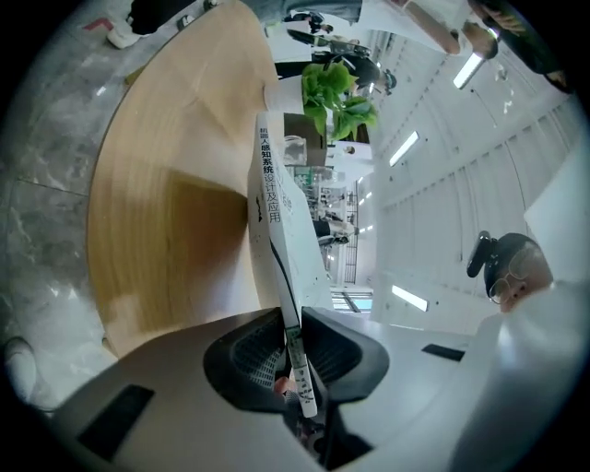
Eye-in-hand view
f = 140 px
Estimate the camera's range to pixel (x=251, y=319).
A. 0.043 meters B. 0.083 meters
B

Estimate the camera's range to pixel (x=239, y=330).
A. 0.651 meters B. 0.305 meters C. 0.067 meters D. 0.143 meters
C

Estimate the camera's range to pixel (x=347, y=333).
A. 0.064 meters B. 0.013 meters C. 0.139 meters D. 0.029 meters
A

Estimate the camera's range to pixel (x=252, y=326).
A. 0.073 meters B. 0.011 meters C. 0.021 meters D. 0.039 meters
A

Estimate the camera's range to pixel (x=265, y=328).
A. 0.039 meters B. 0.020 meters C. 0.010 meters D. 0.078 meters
D

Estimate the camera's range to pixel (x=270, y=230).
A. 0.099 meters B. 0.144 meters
A

